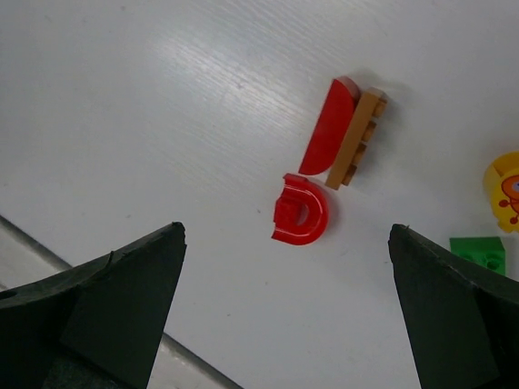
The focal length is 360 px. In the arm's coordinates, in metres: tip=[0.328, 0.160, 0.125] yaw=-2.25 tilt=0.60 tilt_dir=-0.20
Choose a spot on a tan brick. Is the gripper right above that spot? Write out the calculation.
Tan brick: pixel (358, 140)
Spot straight below the gripper: (331, 172)
Offset right in the image ≈ 0.015 m
Offset up in the image ≈ 0.021 m
Image right, in the arm's axes = (cos(yaw), sin(yaw)) = (cos(-2.25), sin(-2.25)) = (-0.628, -0.778)
Image up, in the arm's axes = (-sin(yaw), cos(yaw)) = (0.778, -0.628)
Move = offset right × image right + offset up × image up = 0.015 × (-0.628, -0.778) + 0.021 × (0.778, -0.628) = (0.007, -0.025) m
Target = tip + move = (0.328, 0.160) + (0.007, -0.025) = (0.335, 0.135) m
Length of the move = √(0.007² + (-0.025)²) = 0.026 m
Lined up (within 0.02 m)? 0.026 ≥ 0.02, so no
